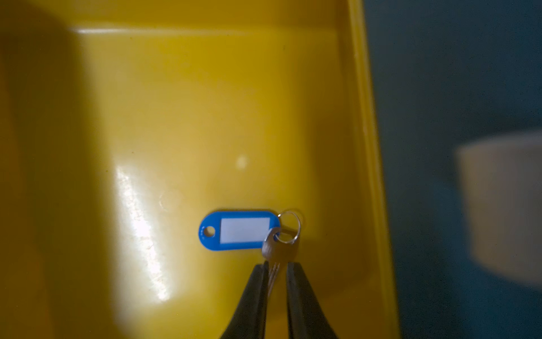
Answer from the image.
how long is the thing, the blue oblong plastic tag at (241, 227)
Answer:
around 4.1 cm
